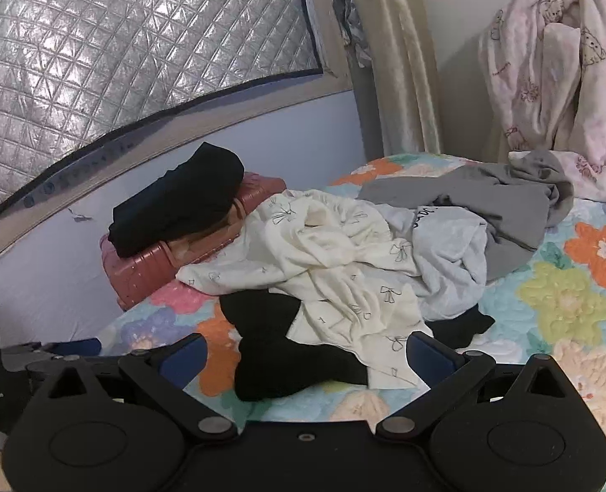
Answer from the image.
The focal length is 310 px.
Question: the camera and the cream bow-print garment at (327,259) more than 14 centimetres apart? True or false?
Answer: True

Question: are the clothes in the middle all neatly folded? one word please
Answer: no

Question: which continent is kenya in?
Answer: africa

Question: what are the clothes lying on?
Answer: they're lying on a bed with a colourful floral cover.

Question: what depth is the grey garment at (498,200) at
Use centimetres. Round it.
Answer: About 42 centimetres

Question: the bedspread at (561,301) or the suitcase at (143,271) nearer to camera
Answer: The bedspread

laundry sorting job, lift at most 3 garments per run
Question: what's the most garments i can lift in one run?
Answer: you can lift at most 3 garments per run.

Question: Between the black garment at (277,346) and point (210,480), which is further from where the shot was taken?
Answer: The black garment at (277,346)

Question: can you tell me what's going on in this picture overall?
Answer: a pile of rumpled clothes in cream, grey, pale and black is lying on a floral bedspread, next to a reddish ridged case with black fabric on top. a silvery quilted panel covers the window area behind, and a black gripper shows at the bottom of the view.

